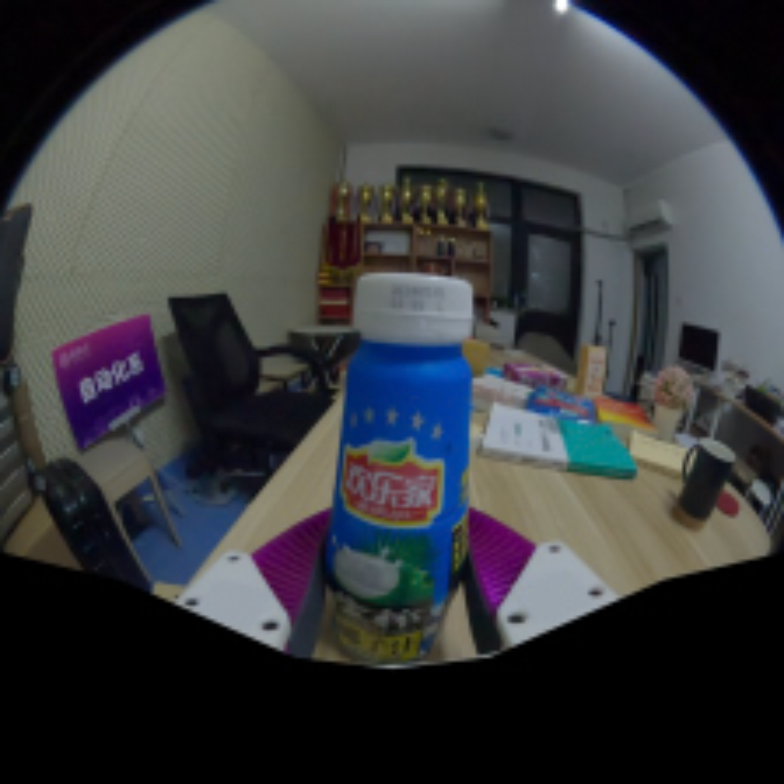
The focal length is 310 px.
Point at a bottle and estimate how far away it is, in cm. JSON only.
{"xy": [397, 530], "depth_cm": 9.0}
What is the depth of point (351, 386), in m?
0.09
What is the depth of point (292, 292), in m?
2.57
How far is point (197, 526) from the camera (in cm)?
107.1
